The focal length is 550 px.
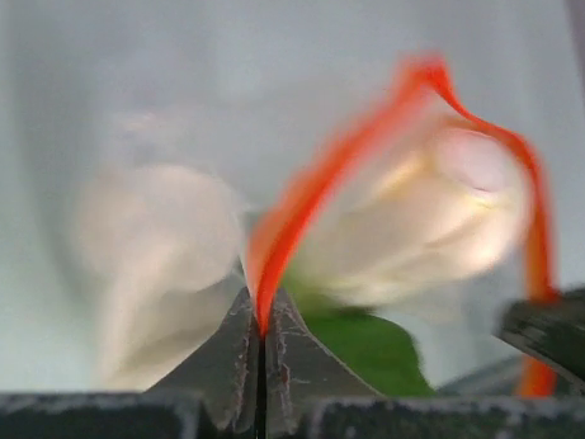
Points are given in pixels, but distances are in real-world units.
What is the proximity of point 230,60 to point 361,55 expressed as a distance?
0.434 feet

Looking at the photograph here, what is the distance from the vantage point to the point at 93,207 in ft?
1.197

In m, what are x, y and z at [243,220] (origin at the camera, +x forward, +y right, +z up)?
(0.421, -0.039, -0.001)

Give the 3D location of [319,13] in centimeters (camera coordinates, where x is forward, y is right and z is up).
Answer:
(48.1, 2.3, 18.0)

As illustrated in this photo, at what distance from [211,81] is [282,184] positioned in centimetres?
9.7

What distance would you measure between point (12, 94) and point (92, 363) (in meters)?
0.183

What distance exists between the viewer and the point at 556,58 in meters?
0.650

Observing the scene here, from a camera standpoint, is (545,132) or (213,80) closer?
(213,80)

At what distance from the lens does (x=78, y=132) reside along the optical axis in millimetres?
365

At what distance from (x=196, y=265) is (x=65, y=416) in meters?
0.367

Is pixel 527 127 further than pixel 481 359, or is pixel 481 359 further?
pixel 527 127

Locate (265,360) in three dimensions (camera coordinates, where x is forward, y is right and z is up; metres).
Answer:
(0.096, -0.005, -0.025)

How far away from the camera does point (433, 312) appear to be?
510mm

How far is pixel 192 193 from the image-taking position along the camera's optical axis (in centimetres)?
40.2

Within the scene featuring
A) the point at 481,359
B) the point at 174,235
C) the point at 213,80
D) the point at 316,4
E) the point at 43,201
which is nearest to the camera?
the point at 43,201

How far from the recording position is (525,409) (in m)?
0.034

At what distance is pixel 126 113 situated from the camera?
38.4 centimetres

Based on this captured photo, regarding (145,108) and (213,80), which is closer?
(145,108)

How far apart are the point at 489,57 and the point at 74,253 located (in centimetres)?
46.5

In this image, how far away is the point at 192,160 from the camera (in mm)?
405

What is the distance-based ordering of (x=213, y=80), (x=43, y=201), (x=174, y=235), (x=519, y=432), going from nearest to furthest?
(x=519, y=432) < (x=43, y=201) < (x=174, y=235) < (x=213, y=80)

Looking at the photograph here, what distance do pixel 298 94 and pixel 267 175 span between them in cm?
7.8

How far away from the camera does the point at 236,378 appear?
8.4 cm
